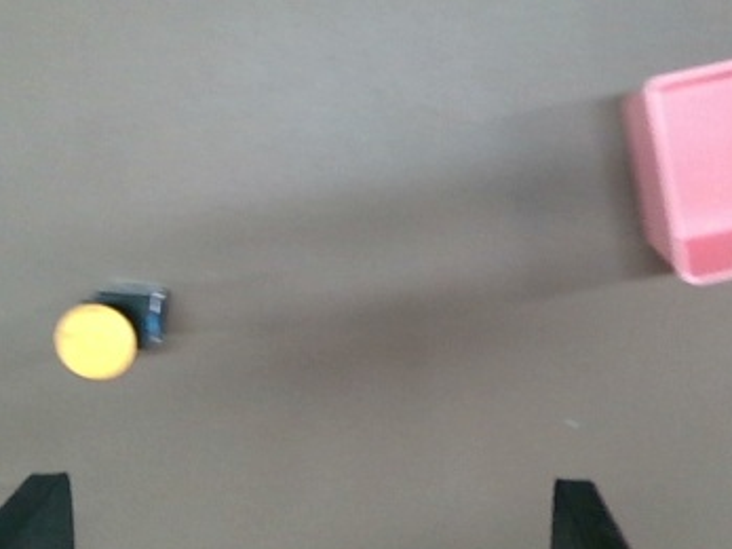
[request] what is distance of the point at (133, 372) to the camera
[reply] 508 mm.
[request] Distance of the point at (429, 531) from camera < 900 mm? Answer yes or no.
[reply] Yes.
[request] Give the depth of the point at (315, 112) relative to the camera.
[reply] 479 mm.
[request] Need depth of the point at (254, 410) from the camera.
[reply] 511 mm.
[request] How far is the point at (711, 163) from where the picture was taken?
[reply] 479 mm.
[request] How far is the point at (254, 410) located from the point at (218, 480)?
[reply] 50 mm.
